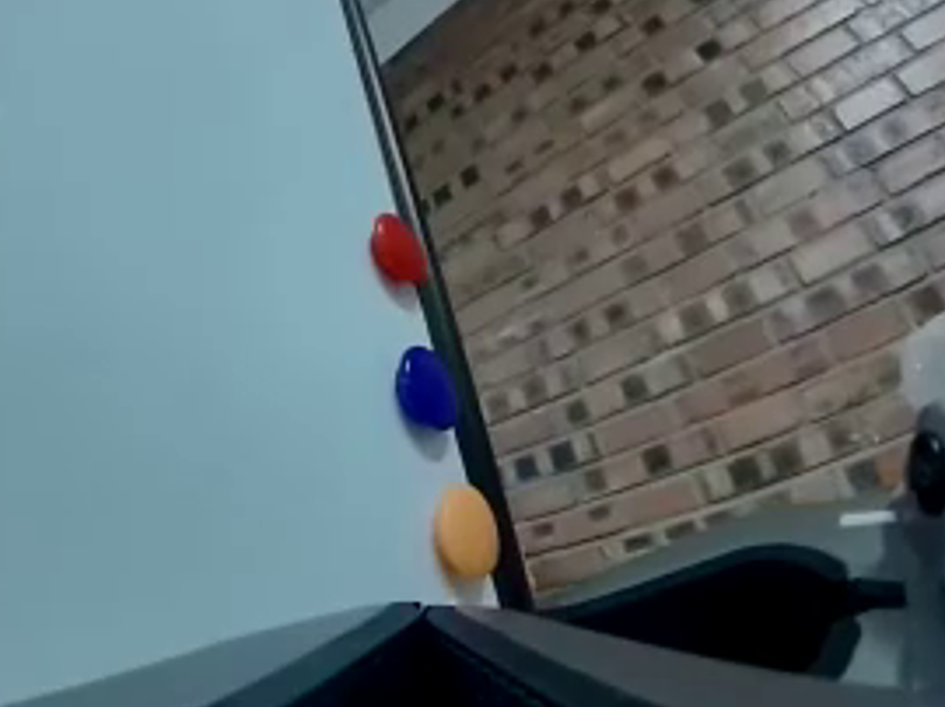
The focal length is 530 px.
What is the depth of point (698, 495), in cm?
70.5
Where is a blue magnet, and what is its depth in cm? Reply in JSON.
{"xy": [425, 390], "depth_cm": 16.7}
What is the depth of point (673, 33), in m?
0.810
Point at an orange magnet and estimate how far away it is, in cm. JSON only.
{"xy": [463, 533], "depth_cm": 15.4}
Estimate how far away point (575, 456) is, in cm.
83.5
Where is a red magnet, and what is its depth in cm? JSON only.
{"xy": [393, 246], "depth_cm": 18.8}
